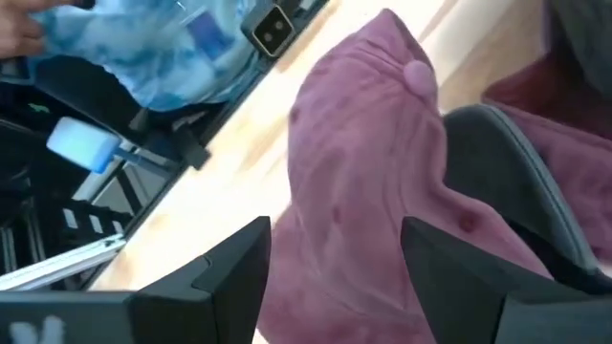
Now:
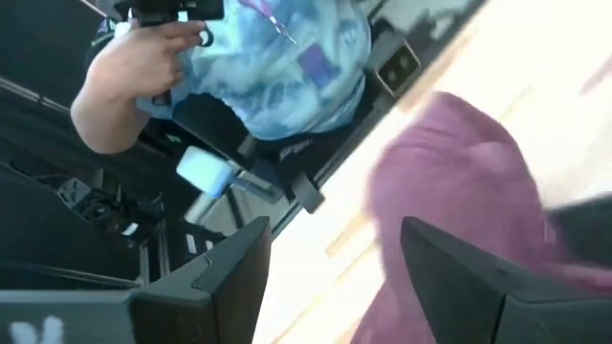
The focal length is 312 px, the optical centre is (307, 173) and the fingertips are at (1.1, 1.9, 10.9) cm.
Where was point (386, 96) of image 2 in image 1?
[265, 58]
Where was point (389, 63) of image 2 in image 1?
[264, 24]
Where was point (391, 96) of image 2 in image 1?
[269, 55]
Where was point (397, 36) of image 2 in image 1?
[271, 0]
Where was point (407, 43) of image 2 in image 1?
[279, 7]
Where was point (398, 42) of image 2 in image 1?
[271, 5]
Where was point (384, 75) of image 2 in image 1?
[261, 36]
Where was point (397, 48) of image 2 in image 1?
[270, 9]
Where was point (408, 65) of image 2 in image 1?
[283, 27]
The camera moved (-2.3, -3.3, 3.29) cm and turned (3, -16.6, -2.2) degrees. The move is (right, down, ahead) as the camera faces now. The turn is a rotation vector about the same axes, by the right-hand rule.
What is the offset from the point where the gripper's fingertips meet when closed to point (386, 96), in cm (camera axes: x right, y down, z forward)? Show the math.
Match in image 1: (265, 58)
Lens distortion: small
Without the rotation = (265, 58) rotated by (-3, 16.6, 2.2) degrees = (360, 76)
Disparity in x = 360 − 386 = -26 px
Pixels from centre = 360 − 307 = 53 px
Depth = (focal length × move right − pixels from centre × move ahead) ÷ disparity = (312 × (-2.3) − 53 × 3.29) ÷ (-26) = (-717.6 − 174.37) ÷ (-26) = -891.97 ÷ (-26) = 34.3 cm
Right of the camera = (x − centre x) × depth ÷ focal length = (386 − 307) × 34.3 ÷ 312 = 8.7 cm
Down from the camera = (y − centre y) × depth ÷ focal length = (96 − 173) × 34.3 ÷ 312 = -8.5 cm
Offset = (right, down, depth) − fingertips = (8.7, -8.5, 34.3) − (1.1, 1.9, 10.9) = (7.6, -10.4, 23.4) cm
Would closing now pinch that exact spot? no
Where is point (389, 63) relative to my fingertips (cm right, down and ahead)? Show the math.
Match in image 1: (264, 24)
Lens distortion: small
Without the rotation = (264, 24) rotated by (-3, 16.6, 2.2) degrees = (360, 43)
Disparity in x = 360 − 389 = -29 px
Pixels from centre = 360 − 307 = 53 px
Depth = (focal length × move right − pixels from centre × move ahead) ÷ disparity = (312 × (-2.3) − 53 × 3.29) ÷ (-29) = (-717.6 − 174.37) ÷ (-29) = -891.97 ÷ (-29) = 30.8 cm
Right of the camera = (x − centre x) × depth ÷ focal length = (389 − 307) × 30.8 ÷ 312 = 8.1 cm
Down from the camera = (y − centre y) × depth ÷ focal length = (63 − 173) × 30.8 ÷ 312 = -10.9 cm
Offset = (right, down, depth) − fingertips = (8.1, -10.9, 30.8) − (1.1, 1.9, 10.9) = (7.0, -12.8, 19.9) cm
Would closing now pinch that exact spot? no
